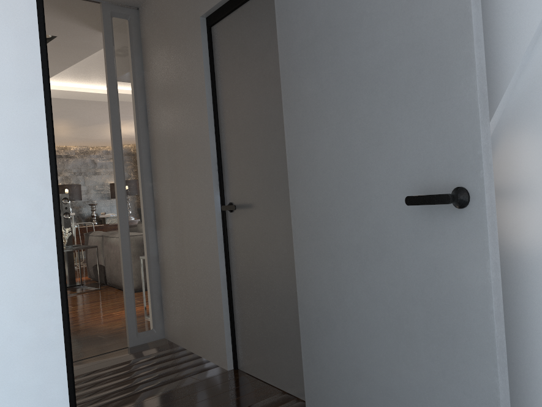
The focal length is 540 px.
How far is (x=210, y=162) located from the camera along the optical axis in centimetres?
323

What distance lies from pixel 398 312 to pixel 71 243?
6.74m

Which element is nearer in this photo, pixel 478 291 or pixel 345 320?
pixel 478 291

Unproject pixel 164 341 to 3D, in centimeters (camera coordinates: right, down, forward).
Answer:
(-78, 102, 407)

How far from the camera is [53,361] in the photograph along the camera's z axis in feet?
4.95

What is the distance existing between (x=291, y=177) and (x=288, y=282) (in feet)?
2.39

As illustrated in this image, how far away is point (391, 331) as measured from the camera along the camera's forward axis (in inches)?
67.2

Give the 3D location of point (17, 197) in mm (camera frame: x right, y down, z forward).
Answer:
(-659, -15, 1469)

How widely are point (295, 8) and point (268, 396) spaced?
186 cm

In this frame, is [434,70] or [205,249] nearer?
[434,70]

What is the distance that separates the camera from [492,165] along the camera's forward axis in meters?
1.38

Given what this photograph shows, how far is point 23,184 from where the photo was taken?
1479 mm

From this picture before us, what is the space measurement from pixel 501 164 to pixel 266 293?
1642 millimetres

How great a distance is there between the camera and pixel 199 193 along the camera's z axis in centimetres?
341

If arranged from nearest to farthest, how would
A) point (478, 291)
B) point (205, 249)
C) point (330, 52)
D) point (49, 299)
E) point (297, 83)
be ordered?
point (478, 291)
point (49, 299)
point (330, 52)
point (297, 83)
point (205, 249)

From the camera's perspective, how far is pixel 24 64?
4.90 ft

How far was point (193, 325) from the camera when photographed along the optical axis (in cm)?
366

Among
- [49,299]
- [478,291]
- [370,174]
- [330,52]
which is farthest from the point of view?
[330,52]

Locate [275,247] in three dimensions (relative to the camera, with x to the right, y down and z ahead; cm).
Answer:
(2, 22, 276)

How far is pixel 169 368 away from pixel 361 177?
7.10ft

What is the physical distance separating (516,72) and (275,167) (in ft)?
4.75

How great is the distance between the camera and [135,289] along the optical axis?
4.06 metres

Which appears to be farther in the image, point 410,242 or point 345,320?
point 345,320
